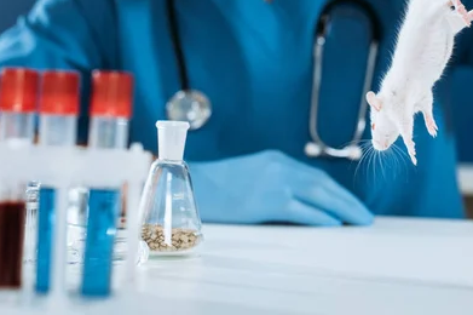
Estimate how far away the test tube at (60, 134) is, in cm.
49.3
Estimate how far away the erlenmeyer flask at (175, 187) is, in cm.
62.0
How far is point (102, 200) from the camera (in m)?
0.457
